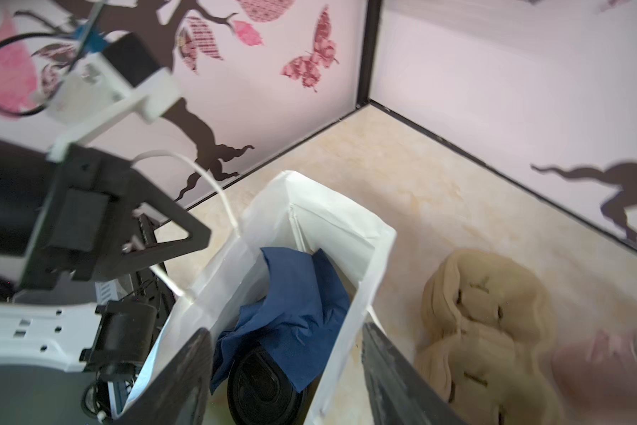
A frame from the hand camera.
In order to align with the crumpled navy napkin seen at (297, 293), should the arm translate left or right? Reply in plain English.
Should be right.
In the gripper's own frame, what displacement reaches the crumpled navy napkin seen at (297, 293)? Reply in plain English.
Go 0.010 m to the right, 0.102 m down and 0.121 m forward.
